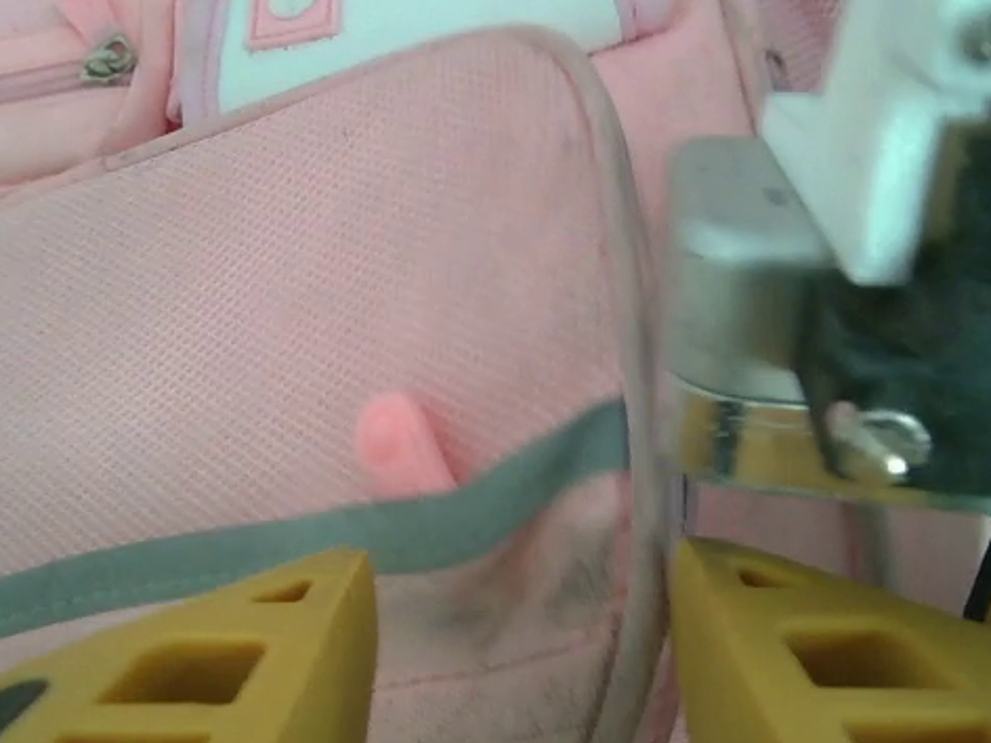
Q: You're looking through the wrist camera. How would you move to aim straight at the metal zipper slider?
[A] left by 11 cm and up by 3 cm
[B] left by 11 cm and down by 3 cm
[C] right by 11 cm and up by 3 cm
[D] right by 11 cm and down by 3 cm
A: A
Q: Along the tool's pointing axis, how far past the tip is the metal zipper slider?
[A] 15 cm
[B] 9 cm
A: A
